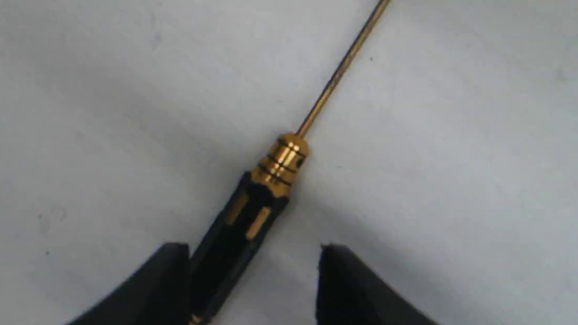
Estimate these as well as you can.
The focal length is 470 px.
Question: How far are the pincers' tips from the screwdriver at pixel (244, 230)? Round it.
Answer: 0.04 m

